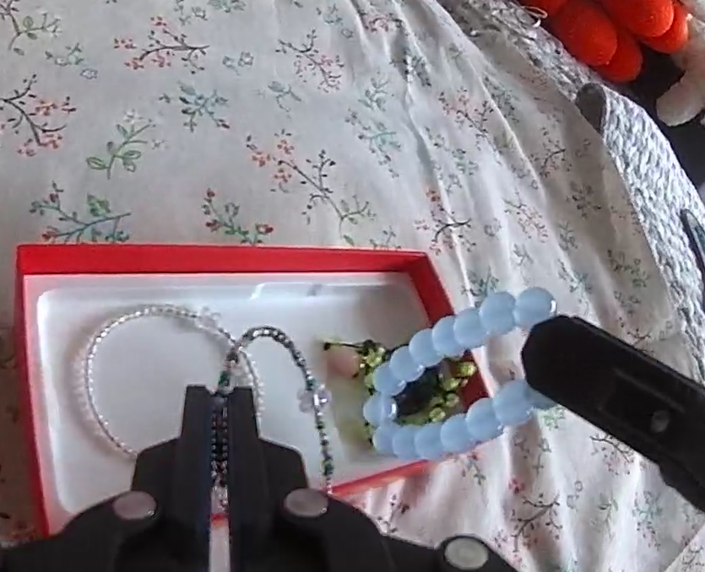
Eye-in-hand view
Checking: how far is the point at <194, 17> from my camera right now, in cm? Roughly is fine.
Maybe 31 centimeters.

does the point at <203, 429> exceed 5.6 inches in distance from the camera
no

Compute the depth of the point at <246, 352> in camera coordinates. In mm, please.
It's roughly 188 millimeters from the lens.

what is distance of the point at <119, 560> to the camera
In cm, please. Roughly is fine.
I'd estimate 6 centimeters.

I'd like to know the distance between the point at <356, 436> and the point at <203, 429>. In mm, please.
Straight line: 109 millimeters.

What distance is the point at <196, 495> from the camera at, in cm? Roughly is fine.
Somewhere near 8 centimeters.

